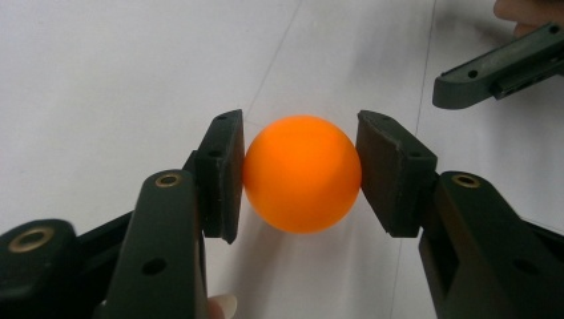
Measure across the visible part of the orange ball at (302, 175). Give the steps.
Physical size ≈ 4.3 cm
Endpoints: (302, 116), (302, 233)
Size in the image = 233 − 116 = 117 px
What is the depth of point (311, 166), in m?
0.097
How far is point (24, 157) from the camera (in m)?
0.133
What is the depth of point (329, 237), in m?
0.132
